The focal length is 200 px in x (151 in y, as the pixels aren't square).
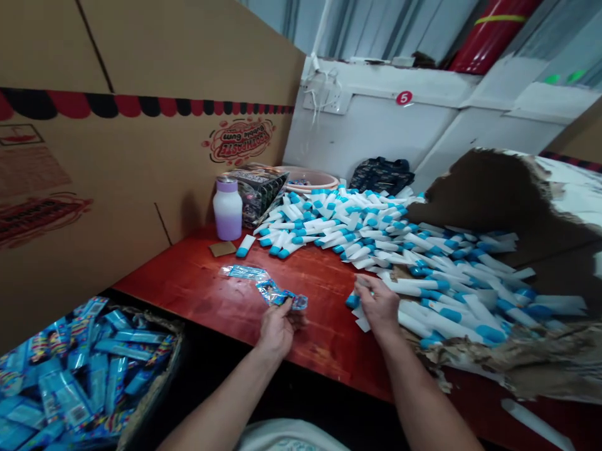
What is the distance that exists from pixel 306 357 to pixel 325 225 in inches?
17.34

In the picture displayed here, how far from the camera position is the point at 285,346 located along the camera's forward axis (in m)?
0.329

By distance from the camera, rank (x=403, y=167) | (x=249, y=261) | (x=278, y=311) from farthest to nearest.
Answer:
(x=403, y=167) → (x=249, y=261) → (x=278, y=311)

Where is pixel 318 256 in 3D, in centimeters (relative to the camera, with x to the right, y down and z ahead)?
(5.1, 12.5, 60.0)

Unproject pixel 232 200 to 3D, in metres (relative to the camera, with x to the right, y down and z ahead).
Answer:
(-0.174, -0.085, 0.491)

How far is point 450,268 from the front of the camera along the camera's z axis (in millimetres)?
578

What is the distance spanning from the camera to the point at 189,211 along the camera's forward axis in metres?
0.520

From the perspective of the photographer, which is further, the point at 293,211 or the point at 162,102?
the point at 293,211

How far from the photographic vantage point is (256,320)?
1.319ft

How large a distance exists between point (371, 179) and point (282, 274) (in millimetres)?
594

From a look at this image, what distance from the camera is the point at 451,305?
1.529ft

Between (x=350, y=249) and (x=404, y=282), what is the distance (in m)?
0.172

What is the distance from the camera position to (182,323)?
41.4 centimetres

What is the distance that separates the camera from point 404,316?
0.421 m

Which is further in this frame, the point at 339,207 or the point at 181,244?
the point at 339,207

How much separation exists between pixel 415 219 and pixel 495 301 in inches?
14.60

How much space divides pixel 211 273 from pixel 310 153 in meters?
0.760

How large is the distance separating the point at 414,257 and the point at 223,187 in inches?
23.04

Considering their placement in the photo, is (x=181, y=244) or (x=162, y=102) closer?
(x=162, y=102)

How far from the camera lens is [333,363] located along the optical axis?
360mm

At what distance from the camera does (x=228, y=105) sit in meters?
0.466

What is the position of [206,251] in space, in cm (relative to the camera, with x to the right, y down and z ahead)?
(-26.5, 9.5, 53.5)

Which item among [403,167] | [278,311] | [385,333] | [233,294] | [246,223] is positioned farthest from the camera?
[403,167]
